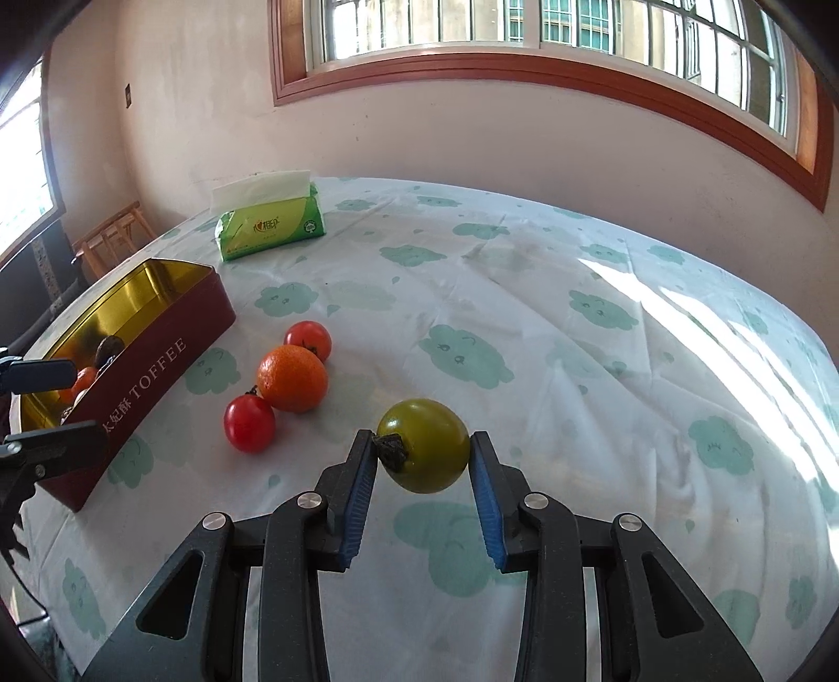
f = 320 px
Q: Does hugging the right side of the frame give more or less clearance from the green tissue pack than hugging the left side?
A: more
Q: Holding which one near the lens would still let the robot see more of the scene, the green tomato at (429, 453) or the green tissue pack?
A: the green tomato
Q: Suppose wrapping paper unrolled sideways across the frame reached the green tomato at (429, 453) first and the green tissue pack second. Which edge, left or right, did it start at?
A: right
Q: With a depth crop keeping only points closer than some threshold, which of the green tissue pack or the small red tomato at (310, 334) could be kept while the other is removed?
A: the small red tomato
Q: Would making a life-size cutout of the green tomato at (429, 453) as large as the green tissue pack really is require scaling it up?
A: yes
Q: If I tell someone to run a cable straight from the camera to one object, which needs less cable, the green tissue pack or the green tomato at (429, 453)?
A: the green tomato
